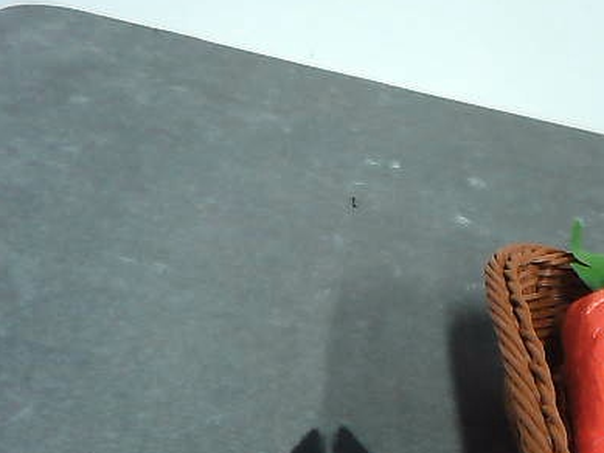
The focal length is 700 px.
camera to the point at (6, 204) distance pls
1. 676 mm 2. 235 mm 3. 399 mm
3.
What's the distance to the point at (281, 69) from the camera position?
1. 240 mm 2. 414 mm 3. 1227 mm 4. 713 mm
4.
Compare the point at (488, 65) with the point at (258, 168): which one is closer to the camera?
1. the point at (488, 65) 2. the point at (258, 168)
2.
